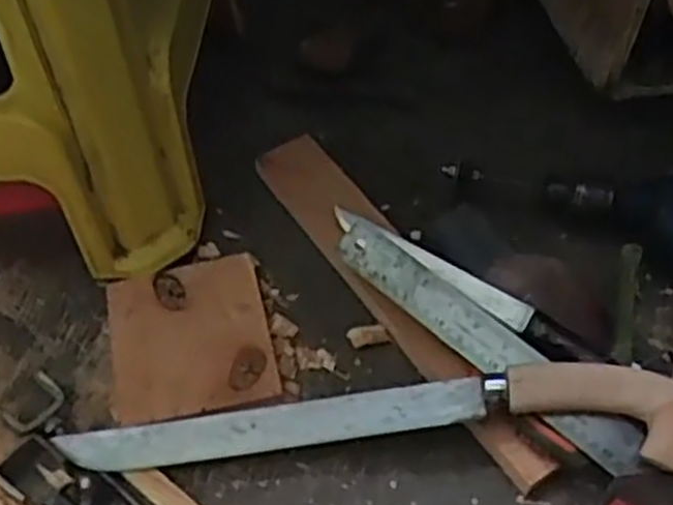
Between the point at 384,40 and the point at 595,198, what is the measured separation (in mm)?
265

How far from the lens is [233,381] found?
615mm

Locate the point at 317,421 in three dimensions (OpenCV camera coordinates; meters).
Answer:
(-0.013, 0.118, 0.577)

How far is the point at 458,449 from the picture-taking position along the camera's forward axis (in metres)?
0.602

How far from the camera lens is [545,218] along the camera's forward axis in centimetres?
72.6

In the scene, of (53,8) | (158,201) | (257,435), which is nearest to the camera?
(53,8)

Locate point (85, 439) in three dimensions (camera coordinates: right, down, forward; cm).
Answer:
(-17.8, 13.2, 58.8)

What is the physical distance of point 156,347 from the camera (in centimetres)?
62.4

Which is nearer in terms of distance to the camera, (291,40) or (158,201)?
(158,201)

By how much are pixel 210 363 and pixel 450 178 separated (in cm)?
26.0

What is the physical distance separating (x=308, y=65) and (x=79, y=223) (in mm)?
280

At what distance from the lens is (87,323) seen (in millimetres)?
658

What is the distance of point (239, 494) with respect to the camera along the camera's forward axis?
585mm

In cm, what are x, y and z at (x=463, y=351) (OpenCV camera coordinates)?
(9.3, 7.2, 60.4)

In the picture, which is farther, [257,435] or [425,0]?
[425,0]

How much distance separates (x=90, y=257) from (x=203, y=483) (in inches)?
7.86

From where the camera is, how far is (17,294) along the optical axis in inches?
26.61

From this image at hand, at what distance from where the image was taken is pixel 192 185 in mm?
672

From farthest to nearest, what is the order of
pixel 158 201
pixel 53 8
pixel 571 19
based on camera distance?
pixel 571 19 → pixel 158 201 → pixel 53 8

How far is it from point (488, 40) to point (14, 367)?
0.527 meters

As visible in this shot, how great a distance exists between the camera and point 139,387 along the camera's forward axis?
610 mm

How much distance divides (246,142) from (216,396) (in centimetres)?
27.5

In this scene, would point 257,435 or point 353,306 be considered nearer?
point 257,435
